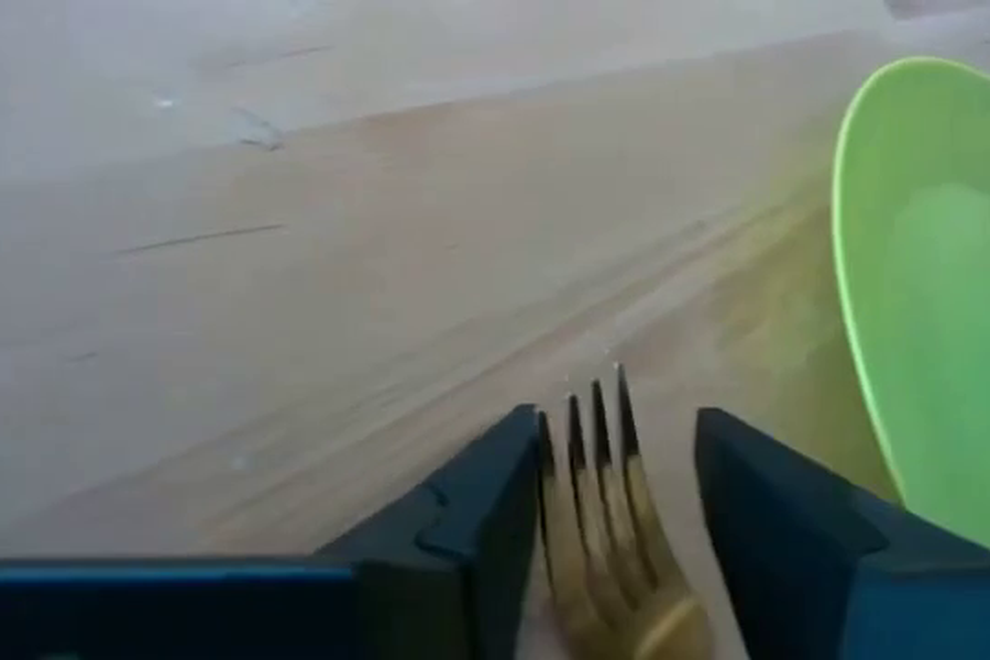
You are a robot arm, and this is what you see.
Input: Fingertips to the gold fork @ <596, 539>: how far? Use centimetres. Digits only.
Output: 1.9
